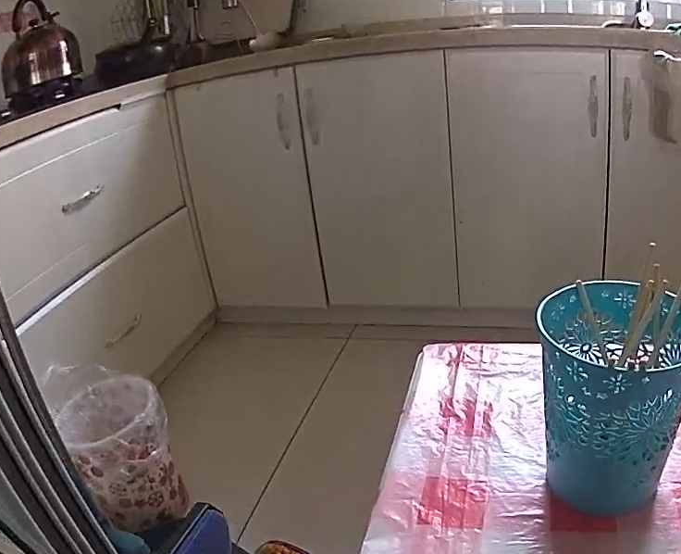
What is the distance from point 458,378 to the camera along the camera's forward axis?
1.971 feet

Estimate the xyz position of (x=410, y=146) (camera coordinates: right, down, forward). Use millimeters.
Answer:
(160, -316, 1350)

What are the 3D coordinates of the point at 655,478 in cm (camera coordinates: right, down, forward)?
(24.9, 15.9, 38.4)

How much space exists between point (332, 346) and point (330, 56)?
76.2 centimetres

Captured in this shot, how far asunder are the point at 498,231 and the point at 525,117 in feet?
0.970

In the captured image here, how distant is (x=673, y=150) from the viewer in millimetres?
1128

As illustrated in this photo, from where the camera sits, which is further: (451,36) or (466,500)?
(451,36)

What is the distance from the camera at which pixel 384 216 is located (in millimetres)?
1450

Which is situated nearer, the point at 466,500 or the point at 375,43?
the point at 466,500

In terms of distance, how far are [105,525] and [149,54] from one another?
1.302m

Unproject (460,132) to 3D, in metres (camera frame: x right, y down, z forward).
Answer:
(0.271, -0.345, 1.296)

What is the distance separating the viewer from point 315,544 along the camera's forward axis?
956mm

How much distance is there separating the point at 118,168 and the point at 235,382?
0.629 metres

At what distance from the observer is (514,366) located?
607 mm

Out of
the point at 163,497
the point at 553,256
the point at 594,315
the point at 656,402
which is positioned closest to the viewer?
the point at 656,402

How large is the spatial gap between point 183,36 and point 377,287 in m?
1.116

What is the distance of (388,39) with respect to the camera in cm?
125.4

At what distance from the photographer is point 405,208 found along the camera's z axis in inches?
56.03

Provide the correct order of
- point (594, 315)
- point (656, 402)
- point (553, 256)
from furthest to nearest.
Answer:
1. point (553, 256)
2. point (594, 315)
3. point (656, 402)

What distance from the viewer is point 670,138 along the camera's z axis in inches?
41.84

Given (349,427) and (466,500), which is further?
(349,427)

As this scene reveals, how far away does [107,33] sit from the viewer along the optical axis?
73.95 inches

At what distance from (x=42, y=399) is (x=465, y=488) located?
540mm
